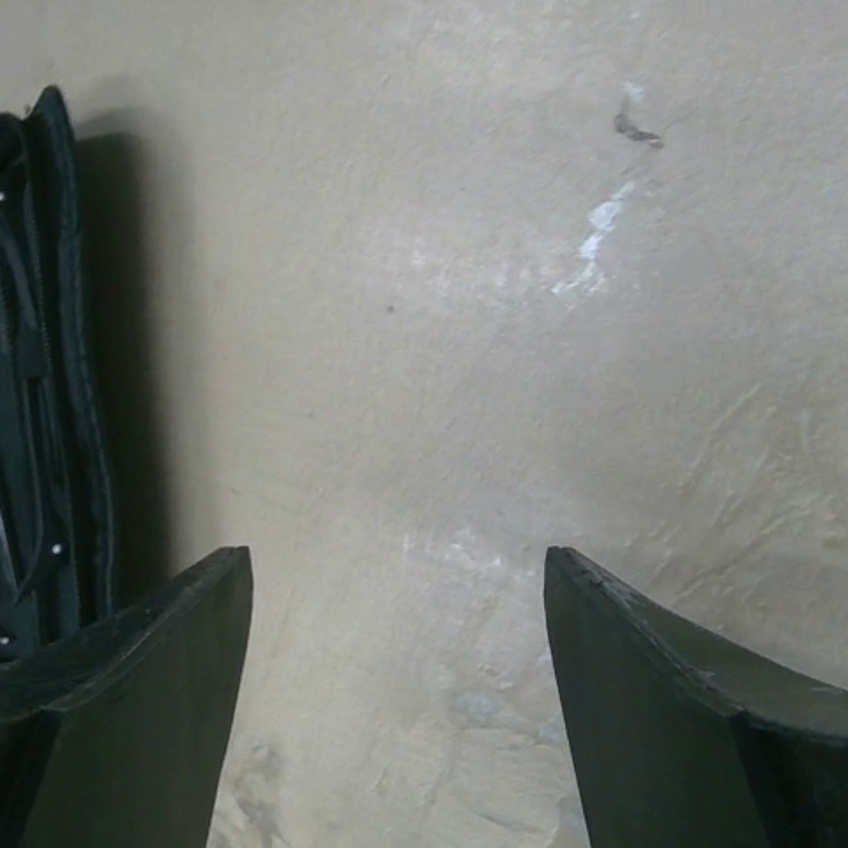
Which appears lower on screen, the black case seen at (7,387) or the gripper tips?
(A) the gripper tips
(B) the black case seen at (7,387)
A

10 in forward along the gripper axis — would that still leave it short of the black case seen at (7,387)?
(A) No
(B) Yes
A

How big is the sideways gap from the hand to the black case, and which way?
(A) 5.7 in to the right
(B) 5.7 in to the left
B

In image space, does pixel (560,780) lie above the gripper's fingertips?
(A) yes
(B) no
B

